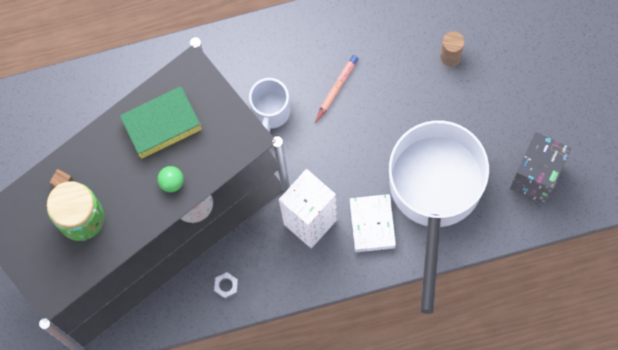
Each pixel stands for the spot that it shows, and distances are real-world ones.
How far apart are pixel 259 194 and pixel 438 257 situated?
333 millimetres

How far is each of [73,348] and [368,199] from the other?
56.8 cm

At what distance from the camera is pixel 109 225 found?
254.4 cm

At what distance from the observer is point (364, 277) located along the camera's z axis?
2.858m

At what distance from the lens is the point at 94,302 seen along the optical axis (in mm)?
2686

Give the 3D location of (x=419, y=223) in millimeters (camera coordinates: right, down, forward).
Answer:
(194, 85, 2875)

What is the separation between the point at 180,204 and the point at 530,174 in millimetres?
615

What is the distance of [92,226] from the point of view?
2484 mm

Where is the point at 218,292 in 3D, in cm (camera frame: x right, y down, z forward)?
(-15.6, 20.4, 283.8)

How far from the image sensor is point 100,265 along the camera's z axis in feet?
8.301

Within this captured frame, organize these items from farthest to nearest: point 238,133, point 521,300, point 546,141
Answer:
1. point 521,300
2. point 546,141
3. point 238,133

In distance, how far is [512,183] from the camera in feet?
9.325

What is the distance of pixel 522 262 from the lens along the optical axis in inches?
147.17

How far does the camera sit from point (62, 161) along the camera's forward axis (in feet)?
8.430

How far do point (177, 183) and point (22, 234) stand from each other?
257 mm

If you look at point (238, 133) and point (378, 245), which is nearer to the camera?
point (238, 133)
